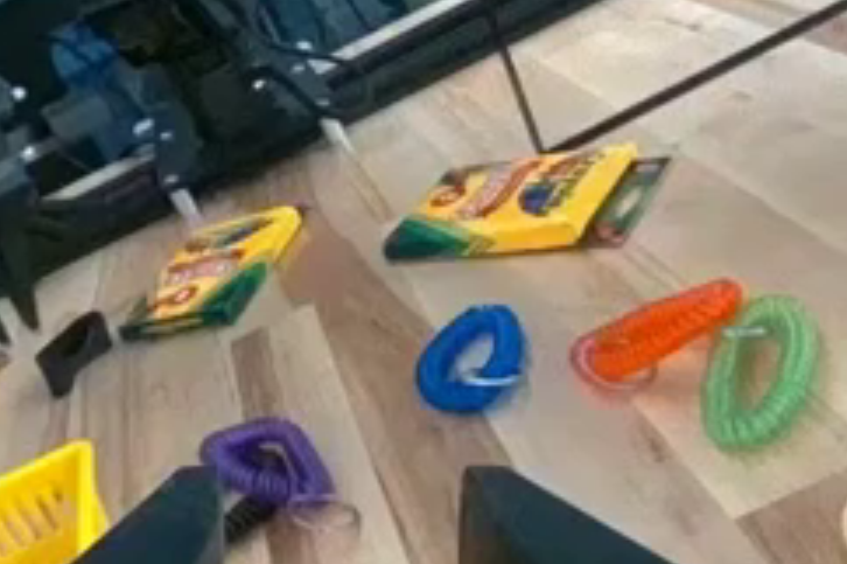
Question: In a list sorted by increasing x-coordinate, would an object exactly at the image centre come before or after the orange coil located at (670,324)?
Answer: before

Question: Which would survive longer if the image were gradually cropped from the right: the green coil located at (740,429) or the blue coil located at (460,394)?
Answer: the blue coil

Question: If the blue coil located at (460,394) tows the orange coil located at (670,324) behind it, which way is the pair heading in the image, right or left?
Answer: left

